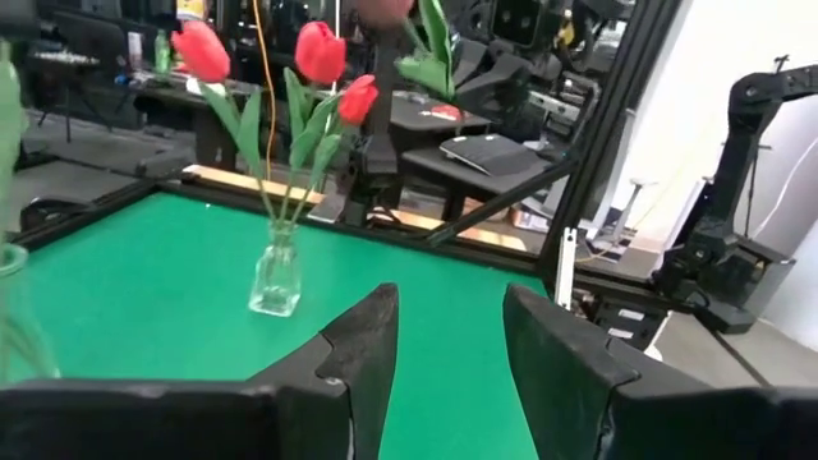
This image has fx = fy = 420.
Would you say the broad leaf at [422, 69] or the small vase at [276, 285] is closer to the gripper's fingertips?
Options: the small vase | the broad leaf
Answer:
the broad leaf
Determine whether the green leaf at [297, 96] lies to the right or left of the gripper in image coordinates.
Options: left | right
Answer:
left
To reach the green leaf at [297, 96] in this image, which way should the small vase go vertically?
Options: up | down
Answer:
up
